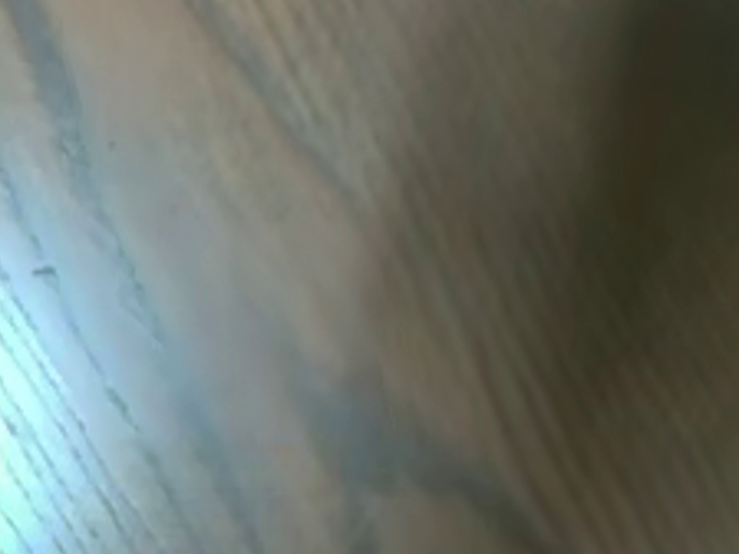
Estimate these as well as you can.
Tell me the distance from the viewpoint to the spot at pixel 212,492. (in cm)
31.4 centimeters
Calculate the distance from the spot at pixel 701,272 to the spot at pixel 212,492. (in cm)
16.1 centimeters
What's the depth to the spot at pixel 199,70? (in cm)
30.7 centimeters
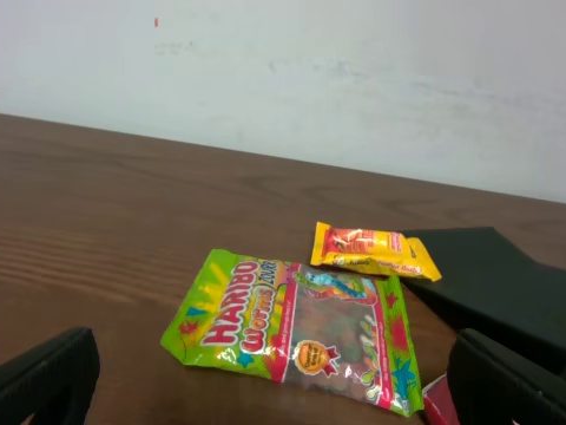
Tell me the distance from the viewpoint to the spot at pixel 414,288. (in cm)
37.7 centimeters
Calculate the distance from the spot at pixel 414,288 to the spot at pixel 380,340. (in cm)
10.0 centimeters
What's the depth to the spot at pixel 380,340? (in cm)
29.7 centimeters
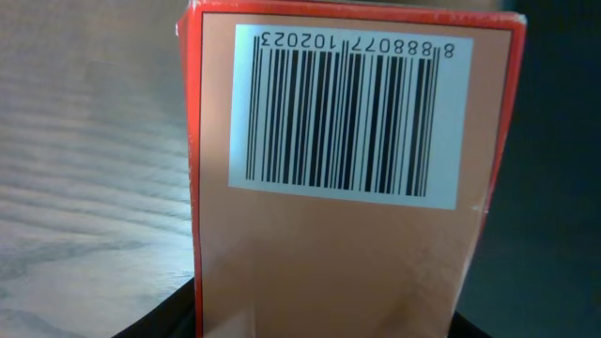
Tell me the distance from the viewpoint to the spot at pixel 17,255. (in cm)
13.9 centimeters
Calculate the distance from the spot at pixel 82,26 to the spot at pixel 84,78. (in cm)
1.9 centimeters
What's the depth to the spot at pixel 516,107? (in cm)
13.5 centimeters
